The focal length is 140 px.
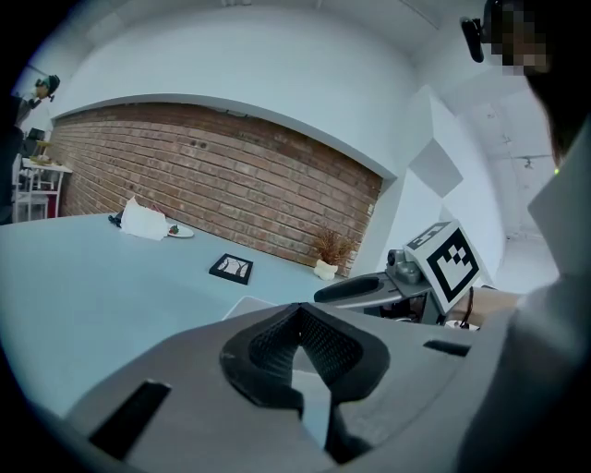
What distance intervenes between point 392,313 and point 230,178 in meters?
0.798

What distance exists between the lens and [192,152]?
596mm

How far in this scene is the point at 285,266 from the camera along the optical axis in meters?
0.650

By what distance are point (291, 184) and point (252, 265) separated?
459 millimetres

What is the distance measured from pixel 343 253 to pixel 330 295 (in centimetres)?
48.1

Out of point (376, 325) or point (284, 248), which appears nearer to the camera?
point (376, 325)

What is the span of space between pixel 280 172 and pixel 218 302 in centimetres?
65.1

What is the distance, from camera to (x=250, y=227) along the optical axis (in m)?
0.712

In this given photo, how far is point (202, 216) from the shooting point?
26.05 inches

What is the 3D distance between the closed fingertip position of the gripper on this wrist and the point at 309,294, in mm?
383

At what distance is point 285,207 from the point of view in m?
0.726

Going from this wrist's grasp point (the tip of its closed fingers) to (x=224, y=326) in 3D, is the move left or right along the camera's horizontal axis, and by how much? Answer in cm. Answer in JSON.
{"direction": "left", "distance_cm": 5.0}

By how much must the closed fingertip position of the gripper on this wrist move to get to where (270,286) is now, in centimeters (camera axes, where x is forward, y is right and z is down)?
(30.5, -9.2, 10.5)

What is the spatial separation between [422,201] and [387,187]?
0.748 feet

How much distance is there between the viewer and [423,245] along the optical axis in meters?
0.130

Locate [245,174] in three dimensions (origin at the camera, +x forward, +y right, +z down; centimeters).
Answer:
(66.6, -26.9, -32.2)

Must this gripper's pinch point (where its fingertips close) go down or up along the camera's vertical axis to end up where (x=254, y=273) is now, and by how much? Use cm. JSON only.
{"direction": "down", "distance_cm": 7.7}

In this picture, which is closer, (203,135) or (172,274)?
(172,274)

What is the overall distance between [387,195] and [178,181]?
1190 mm

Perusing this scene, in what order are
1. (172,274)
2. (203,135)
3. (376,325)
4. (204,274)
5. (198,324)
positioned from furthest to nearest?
(203,135) → (204,274) → (172,274) → (198,324) → (376,325)

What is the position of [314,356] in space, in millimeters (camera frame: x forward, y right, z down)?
(82, 13, 87)

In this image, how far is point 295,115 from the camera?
531 millimetres

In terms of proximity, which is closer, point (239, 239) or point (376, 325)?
point (376, 325)

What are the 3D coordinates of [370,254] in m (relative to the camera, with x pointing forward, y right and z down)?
(0.721, 0.410, 0.103)

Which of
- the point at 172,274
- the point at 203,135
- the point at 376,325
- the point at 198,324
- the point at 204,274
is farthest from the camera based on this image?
the point at 203,135

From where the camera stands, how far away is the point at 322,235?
2.555ft

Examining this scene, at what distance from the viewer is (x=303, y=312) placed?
9.8 cm
